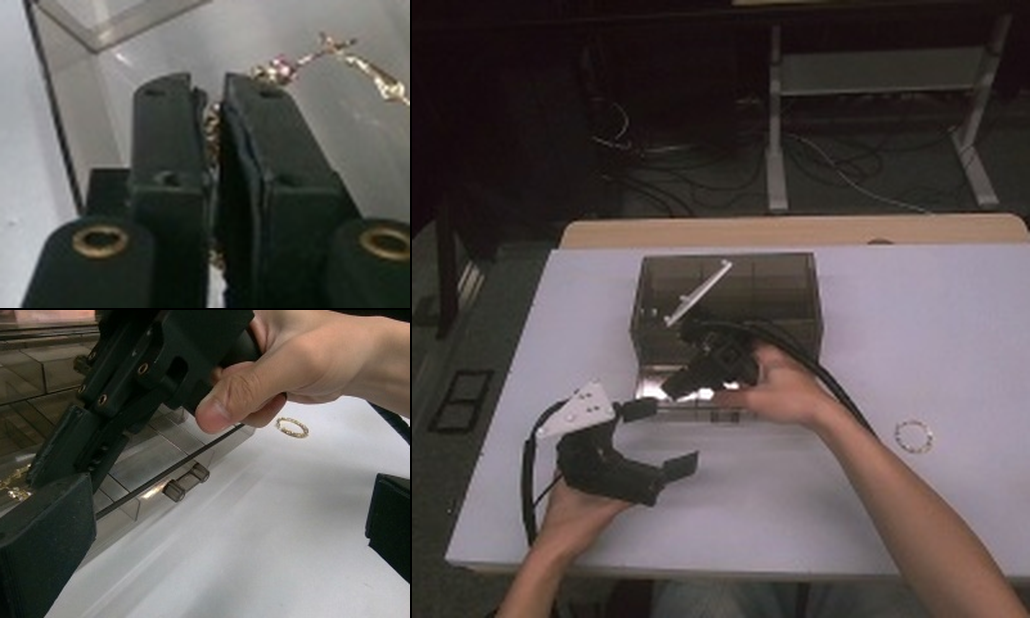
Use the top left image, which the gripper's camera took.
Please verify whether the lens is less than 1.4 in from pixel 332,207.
no
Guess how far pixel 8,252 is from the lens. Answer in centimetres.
18 cm
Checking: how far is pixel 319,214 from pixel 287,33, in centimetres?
11 cm
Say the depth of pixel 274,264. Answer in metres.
0.07 m
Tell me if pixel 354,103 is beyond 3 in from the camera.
yes
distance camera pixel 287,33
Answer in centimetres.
18 cm
